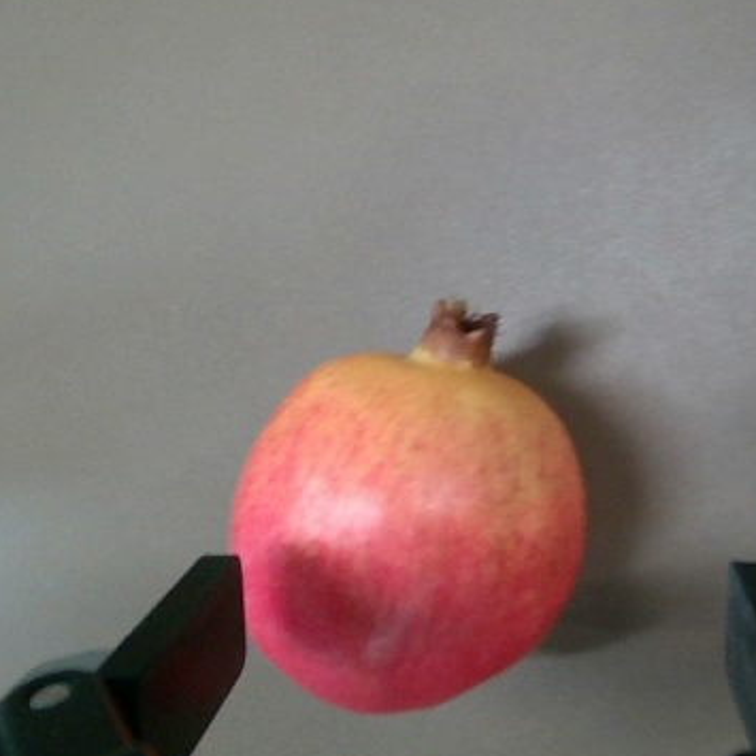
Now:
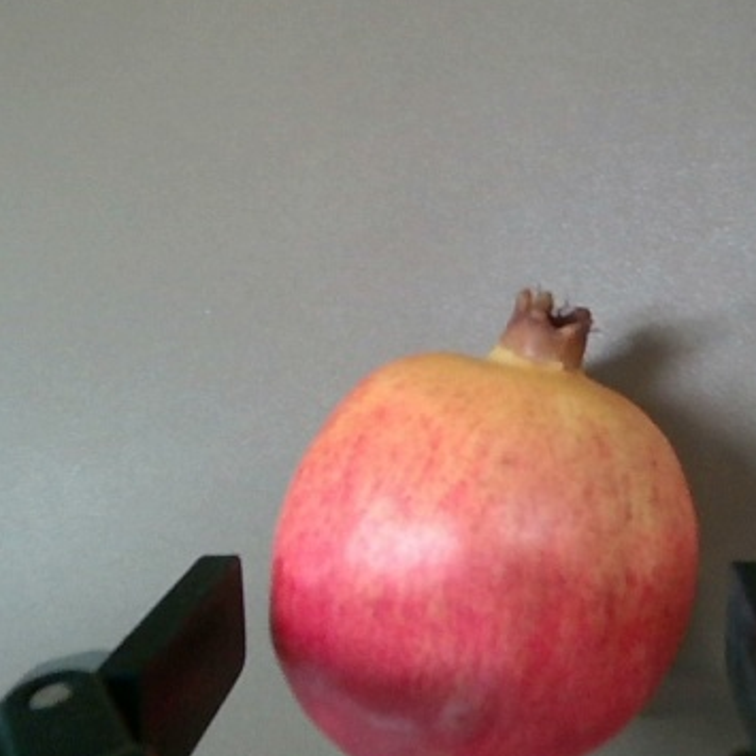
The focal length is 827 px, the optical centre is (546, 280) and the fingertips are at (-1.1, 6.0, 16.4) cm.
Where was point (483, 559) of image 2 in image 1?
[397, 525]
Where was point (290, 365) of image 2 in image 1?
[249, 355]
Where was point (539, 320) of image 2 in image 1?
[451, 327]
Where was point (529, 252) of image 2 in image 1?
[454, 258]
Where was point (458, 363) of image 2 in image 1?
[383, 363]
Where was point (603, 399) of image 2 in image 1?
[503, 392]
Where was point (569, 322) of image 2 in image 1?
[477, 327]
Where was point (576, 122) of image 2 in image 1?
[494, 145]
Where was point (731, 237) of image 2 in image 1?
[624, 247]
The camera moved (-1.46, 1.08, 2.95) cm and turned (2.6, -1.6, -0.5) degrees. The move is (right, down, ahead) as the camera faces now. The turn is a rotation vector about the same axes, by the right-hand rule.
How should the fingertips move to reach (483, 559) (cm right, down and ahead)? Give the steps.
Match in image 1: (397, 525)
Lens distortion: small
Without the rotation = (397, 525) rotated by (-2.6, 1.6, 0.5) degrees = (416, 564)
Disparity in x = 416 - 483 = -67 px
Pixels from centre = 416 - 546 = -130 px
Depth = (focal length * move right - pixels from centre * move ahead) / disparity = (827 * (-1.46) - (-130) * 2.95) / (-67) = (-1207.42 - (-383.5)) / (-67) = -823.92 / (-67) = 12.3 cm
Right of the camera = (x - centre x) * depth / focal length = (483 - 546) * 12.3 / 827 = -0.9 cm
Down from the camera = (y - centre y) * depth / focal length = (559 - 280) * 12.3 / 827 = 4.1 cm
Offset = (right, down, depth) - fingertips = (-0.9, 4.1, 12.3) - (-1.1, 6.0, 16.4) = (0.2, -1.9, -4.1) cm
Between the fingers? no
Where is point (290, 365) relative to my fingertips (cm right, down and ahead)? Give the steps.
Match in image 1: (249, 355)
Lens distortion: small
Without the rotation = (249, 355) rotated by (-2.6, 1.6, 0.5) degrees = (273, 390)
Disparity in y = 390 - 365 = 25 px
Pixels from centre = 390 - 280 = 110 px
Depth = (focal length * move down - pixels from centre * move ahead) / disparity = (827 * 1.08 - 110 * 2.95) / 25 = (893.16 - 324.5) / 25 = 568.66 / 25 = 22.7 cm
Right of the camera = (x - centre x) * depth / focal length = (290 - 546) * 22.7 / 827 = -7.0 cm
Down from the camera = (y - centre y) * depth / focal length = (365 - 280) * 22.7 / 827 = 2.3 cm
Offset = (right, down, depth) - fingertips = (-7.0, 2.3, 22.7) - (-1.1, 6.0, 16.4) = (-5.9, -3.7, 6.3) cm
Between the fingers? no
